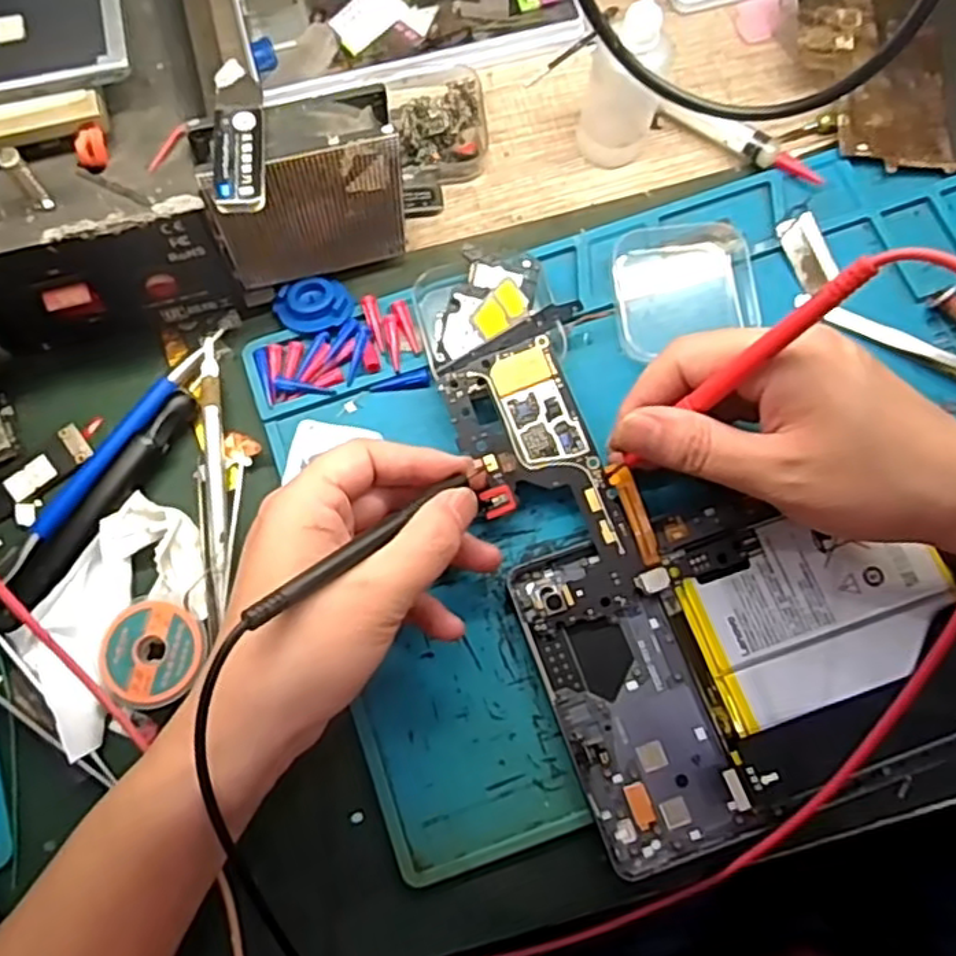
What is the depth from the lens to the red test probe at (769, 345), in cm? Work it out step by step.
Opposite edges: (688, 409), (877, 262)
Actual size parallel to the image plane ~ 8.8 cm
Size in the image = sqrt((877 - 688)**2 + (409 - 262)**2) = 239 px
Focal length ~ 780 px
Depth = focal length * actual size / size in the image = 780 * 8.8 / 239 = 28.7 cm
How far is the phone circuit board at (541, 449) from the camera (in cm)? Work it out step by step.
Opposite edges: (497, 351), (624, 607)
Actual size parallel to the image plane ~ 12.3 cm
Size in the image = sqrt((624 - 497)**2 + (607 - 351)**2) = 286 px
Depth = focal length * actual size / size in the image = 780 * 12.3 / 286 = 33.5 cm
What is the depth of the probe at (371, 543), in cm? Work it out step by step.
Opposite edges: (241, 627), (469, 477)
Actual size parallel to the image plane ~ 10.3 cm
Size in the image = sqrt((469 - 241)**2 + (627 - 477)**2) = 273 px
Depth = focal length * actual size / size in the image = 780 * 10.3 / 273 = 29.4 cm
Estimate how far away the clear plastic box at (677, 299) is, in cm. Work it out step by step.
Opposite edges: (614, 300), (753, 275)
Actual size parallel to the image plane ~ 6.7 cm
Size in the image = sqrt((753 - 614)**2 + (300 - 275)**2) = 141 px
Depth = focal length * actual size / size in the image = 780 * 6.7 / 141 = 37.1 cm
